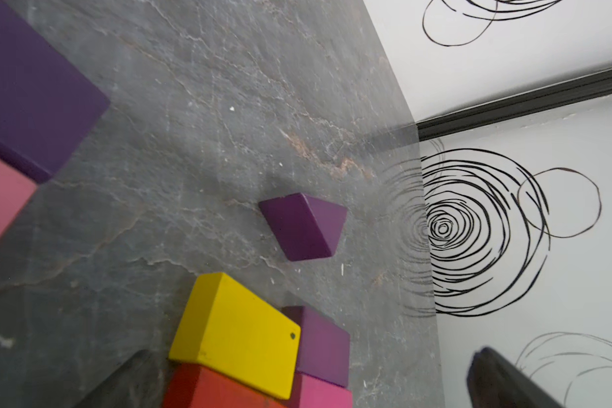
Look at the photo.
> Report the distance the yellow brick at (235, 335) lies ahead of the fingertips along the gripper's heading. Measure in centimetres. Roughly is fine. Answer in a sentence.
Moving straight along its axis, the tool tip reaches the level of the yellow brick at (235, 335) after 3 cm.
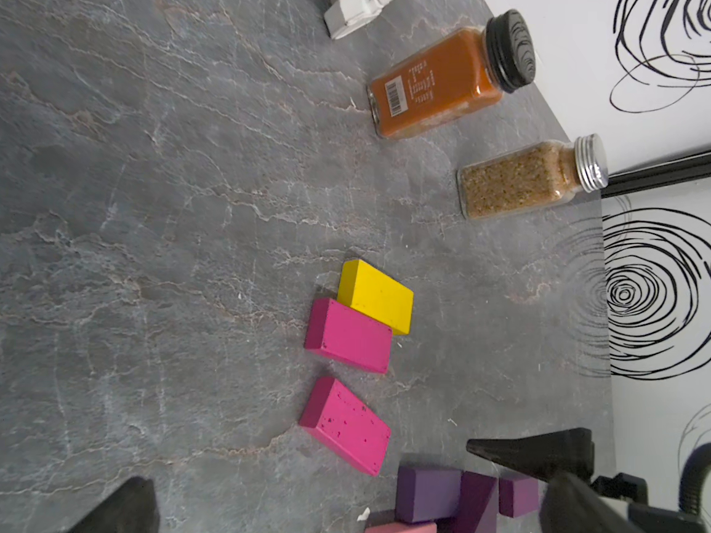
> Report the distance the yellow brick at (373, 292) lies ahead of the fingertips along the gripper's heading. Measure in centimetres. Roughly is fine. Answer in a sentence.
Moving straight along its axis, the tool tip reaches the level of the yellow brick at (373, 292) after 17 cm.
